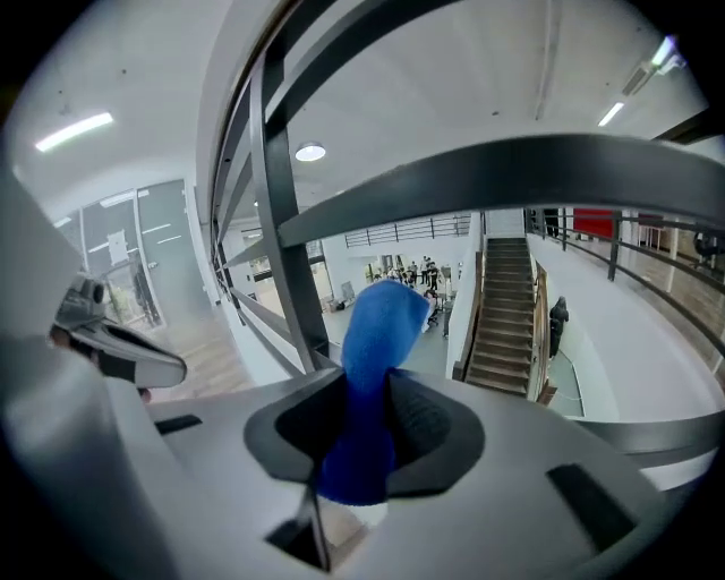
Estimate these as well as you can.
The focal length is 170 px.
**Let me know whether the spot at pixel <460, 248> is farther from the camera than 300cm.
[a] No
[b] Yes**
b

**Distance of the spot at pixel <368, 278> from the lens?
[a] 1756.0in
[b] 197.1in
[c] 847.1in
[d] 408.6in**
d

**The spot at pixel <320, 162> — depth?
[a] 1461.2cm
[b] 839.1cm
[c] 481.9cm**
c

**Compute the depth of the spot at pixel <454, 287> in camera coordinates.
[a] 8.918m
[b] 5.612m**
b

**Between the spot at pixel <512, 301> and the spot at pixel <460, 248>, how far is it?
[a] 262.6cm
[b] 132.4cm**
a

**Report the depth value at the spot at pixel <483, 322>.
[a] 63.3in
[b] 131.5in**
b

